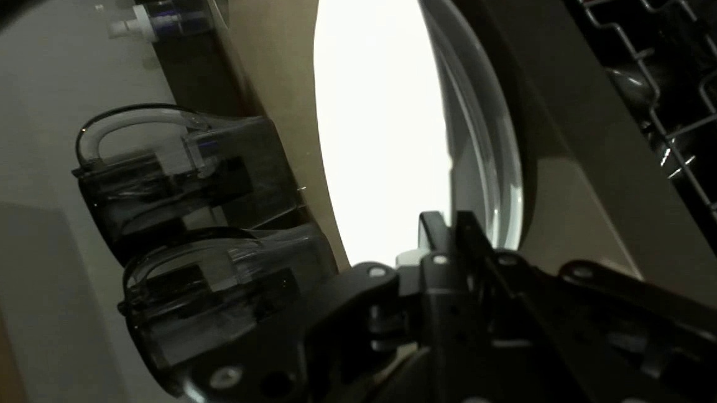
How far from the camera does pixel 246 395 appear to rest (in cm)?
8.2

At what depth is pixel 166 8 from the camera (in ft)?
2.509

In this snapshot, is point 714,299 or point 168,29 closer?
point 714,299

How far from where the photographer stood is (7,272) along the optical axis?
684 millimetres

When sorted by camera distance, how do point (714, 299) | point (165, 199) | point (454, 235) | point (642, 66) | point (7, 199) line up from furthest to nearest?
1. point (7, 199)
2. point (165, 199)
3. point (642, 66)
4. point (714, 299)
5. point (454, 235)

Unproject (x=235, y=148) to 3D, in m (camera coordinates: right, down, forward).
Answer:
(-0.173, -0.075, 0.650)

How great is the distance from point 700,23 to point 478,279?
0.318 meters

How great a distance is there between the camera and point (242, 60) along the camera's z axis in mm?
697

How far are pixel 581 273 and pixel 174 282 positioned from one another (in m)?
0.532

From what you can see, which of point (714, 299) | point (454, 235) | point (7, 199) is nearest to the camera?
point (454, 235)

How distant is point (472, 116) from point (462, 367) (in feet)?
0.417

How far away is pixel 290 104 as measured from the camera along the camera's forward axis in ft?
1.763

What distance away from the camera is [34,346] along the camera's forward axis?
2.187ft

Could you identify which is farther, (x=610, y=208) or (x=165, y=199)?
(x=165, y=199)

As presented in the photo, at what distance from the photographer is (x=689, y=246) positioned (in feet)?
0.601

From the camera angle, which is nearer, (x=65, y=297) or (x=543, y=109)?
(x=543, y=109)

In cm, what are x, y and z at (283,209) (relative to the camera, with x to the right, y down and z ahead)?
(-11.3, 1.3, 69.2)

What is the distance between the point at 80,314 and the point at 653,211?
0.755 m

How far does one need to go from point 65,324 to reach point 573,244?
2.405ft

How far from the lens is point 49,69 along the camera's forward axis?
786 mm

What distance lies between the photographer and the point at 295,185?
26.42 inches

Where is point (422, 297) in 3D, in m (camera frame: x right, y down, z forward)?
(0.015, 0.022, 0.106)

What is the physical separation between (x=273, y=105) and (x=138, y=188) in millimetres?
208
